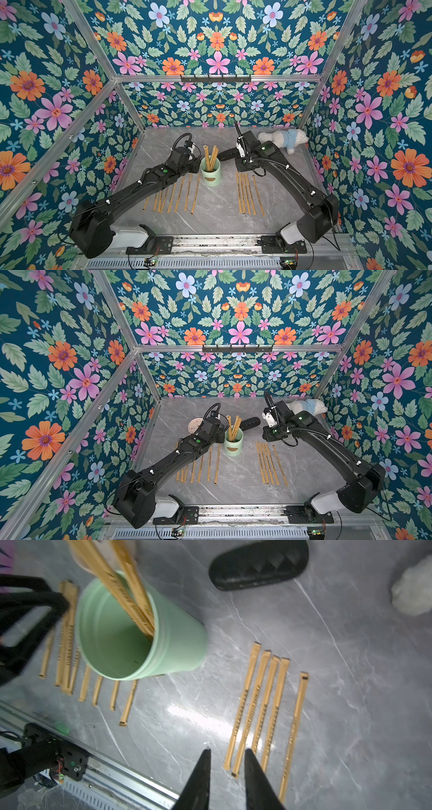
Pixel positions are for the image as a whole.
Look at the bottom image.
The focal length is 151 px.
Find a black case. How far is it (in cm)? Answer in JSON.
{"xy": [256, 563], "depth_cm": 24.1}
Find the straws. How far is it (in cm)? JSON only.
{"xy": [275, 708], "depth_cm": 28.1}
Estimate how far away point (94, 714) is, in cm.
36.5
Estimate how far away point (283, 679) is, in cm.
27.6
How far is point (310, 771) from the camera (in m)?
0.276
